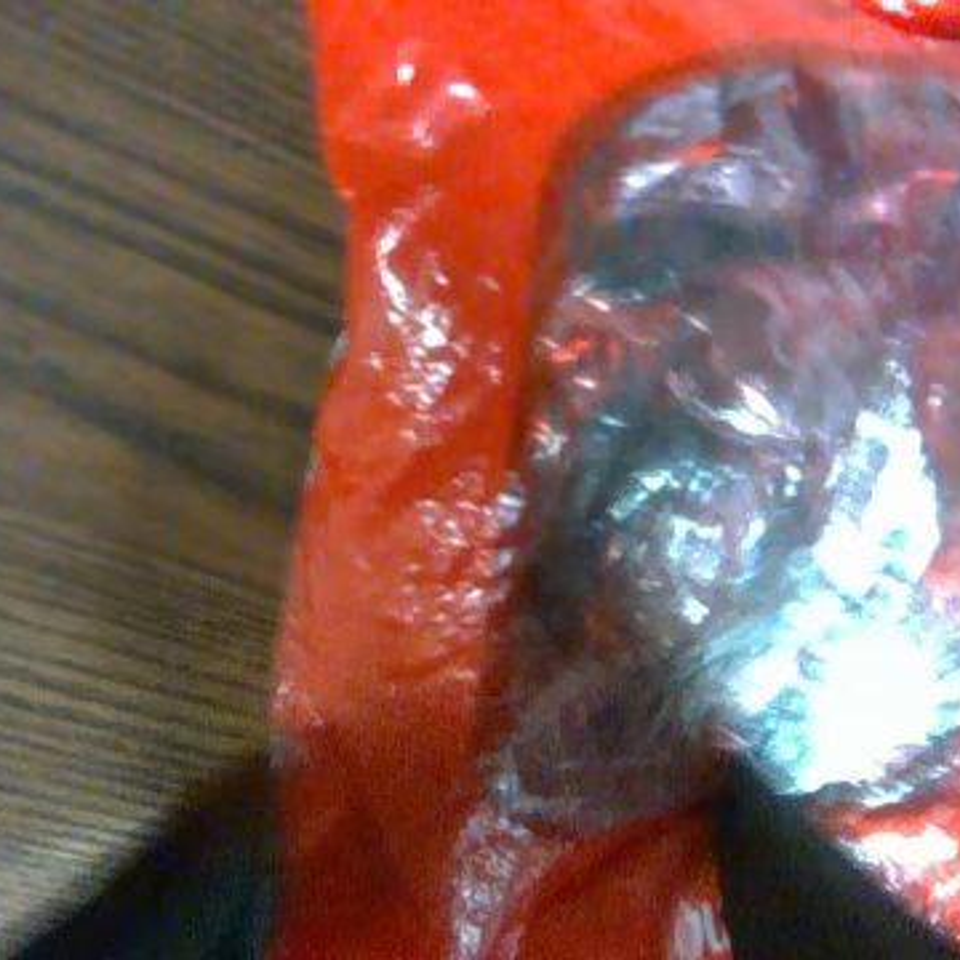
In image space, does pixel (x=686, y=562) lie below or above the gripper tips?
above
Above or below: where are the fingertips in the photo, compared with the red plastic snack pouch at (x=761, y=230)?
below
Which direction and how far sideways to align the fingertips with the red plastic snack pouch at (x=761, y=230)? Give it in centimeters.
right 2.9
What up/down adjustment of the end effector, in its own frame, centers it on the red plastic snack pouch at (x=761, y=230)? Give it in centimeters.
up 5.6
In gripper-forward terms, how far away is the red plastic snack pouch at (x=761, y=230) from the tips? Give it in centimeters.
2.5
